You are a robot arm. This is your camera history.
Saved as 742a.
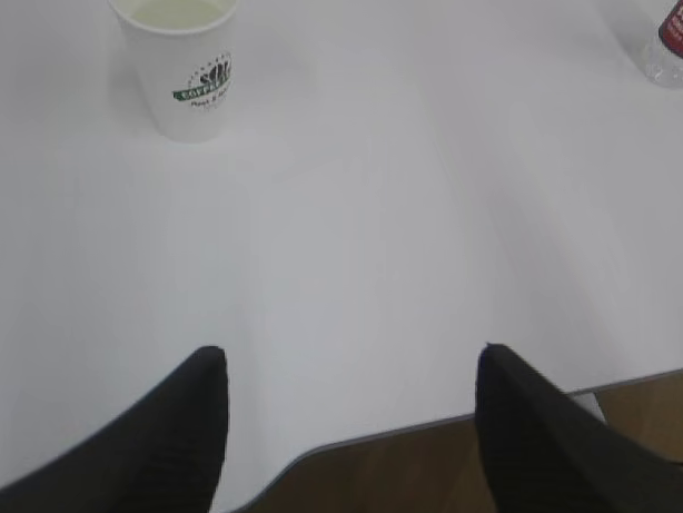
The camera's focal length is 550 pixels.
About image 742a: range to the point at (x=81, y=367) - 13.6 inches
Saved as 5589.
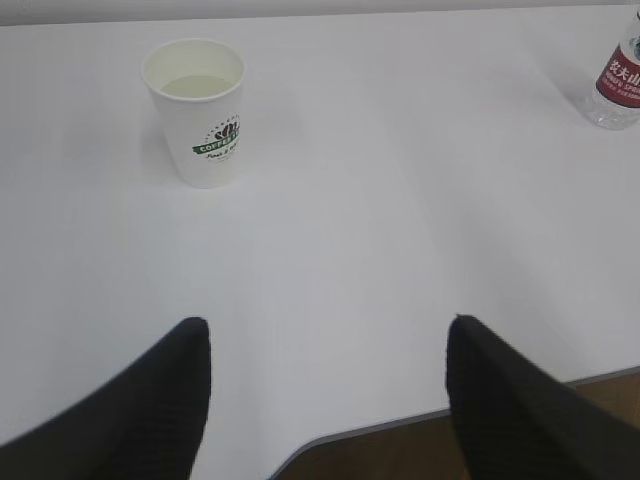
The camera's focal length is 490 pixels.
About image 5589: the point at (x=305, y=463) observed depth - 13.3 inches
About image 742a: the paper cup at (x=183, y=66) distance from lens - 14.4 inches
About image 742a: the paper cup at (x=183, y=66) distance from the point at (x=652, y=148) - 16.8 inches
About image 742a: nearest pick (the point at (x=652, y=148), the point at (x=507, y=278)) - the point at (x=507, y=278)
